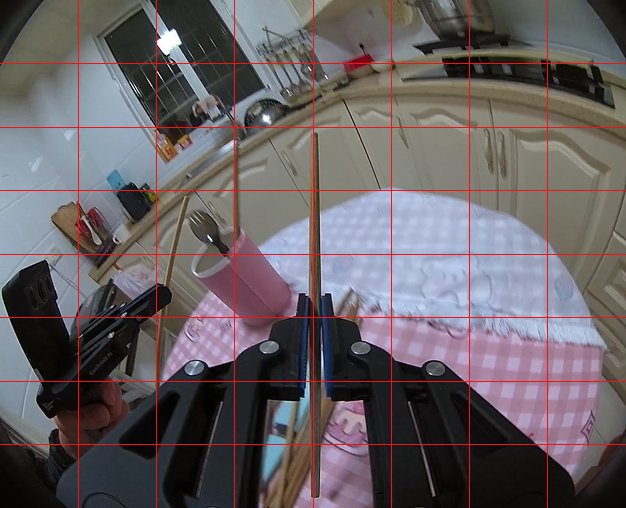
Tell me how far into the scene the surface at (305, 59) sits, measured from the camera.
Seen from the camera, the surface at (305, 59) lies at a depth of 134.4cm.

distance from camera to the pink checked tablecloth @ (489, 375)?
The z-distance from the camera to the pink checked tablecloth @ (489, 375) is 13.6cm.

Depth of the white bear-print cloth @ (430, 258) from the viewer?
The distance from the camera to the white bear-print cloth @ (430, 258) is 25.2cm.

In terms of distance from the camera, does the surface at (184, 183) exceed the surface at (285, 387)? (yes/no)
yes

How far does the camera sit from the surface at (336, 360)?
From where the picture was taken, the surface at (336, 360) is about 7.2cm away.

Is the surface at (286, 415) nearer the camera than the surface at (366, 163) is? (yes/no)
yes

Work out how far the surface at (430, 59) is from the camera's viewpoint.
The camera's distance to the surface at (430, 59) comes out to 92.6cm.

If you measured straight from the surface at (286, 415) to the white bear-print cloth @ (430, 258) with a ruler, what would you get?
Between the surface at (286, 415) and the white bear-print cloth @ (430, 258), the distance is 22.7cm.

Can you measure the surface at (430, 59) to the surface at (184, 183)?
The surface at (430, 59) and the surface at (184, 183) sit about 150.7cm from each other.

